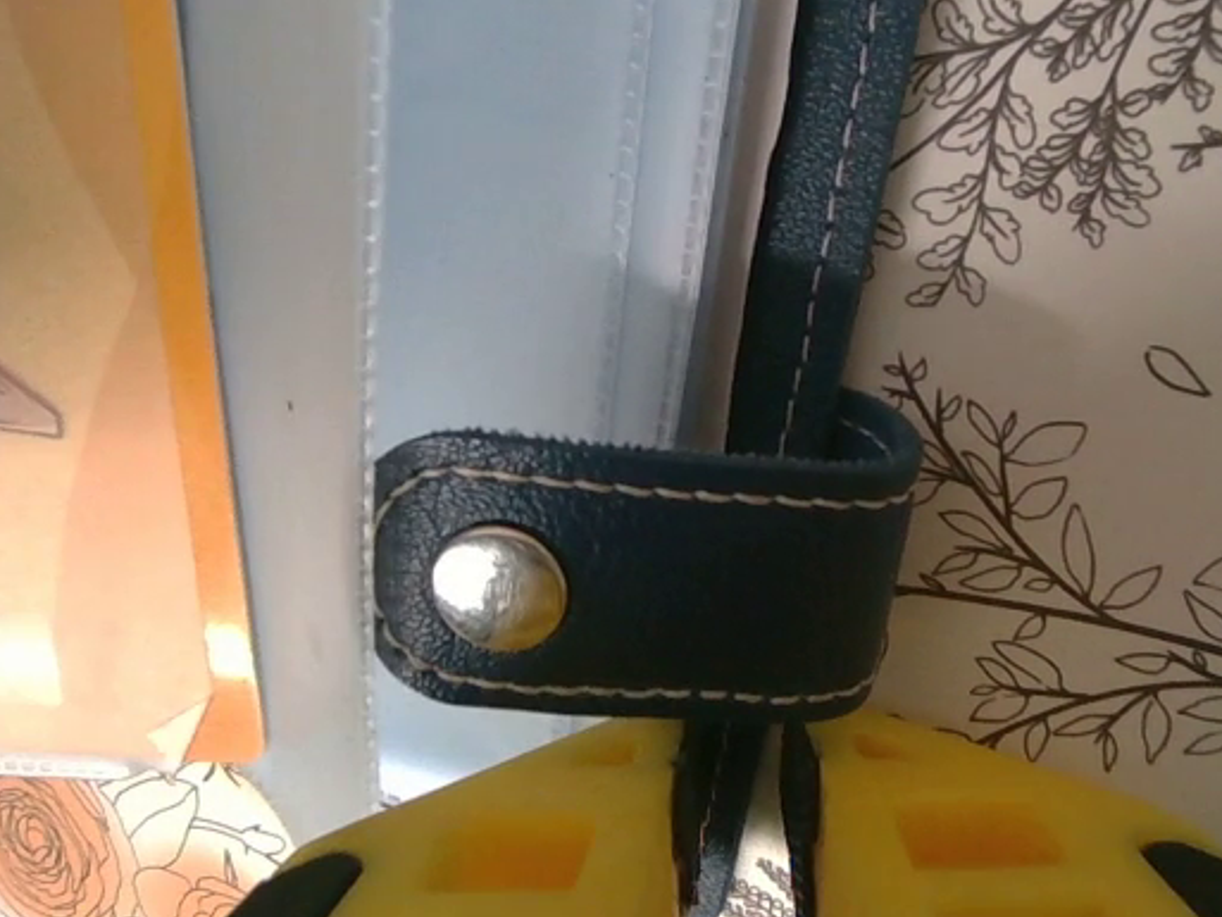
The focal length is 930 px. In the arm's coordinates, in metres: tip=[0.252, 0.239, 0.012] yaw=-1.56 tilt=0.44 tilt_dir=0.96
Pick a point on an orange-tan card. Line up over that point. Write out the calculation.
Orange-tan card: at (106, 599)
Going straight down, the gripper lands at: (747, 744)
Offset right in the picture: about -0.063 m
Offset up in the picture: about 0.015 m
Picture right, in the arm's axes = (cos(yaw), sin(yaw)) = (cos(-1.56), sin(-1.56)) = (0.011, -1.000)
Picture up, in the arm's axes = (-sin(yaw), cos(yaw)) = (1.000, 0.011)
Move = offset right * picture right + offset up * picture up = -0.063 * (0.011, -1.000) + 0.015 * (1.000, 0.011) = (0.014, 0.063) m
Goal = tip + move = (0.252, 0.239) + (0.014, 0.063) = (0.266, 0.302) m
Distance to move = sqrt(0.014^2 + 0.063^2) = 0.065 m
Lined up to begin with (within 0.02 m)? 0.065 >= 0.02, so no
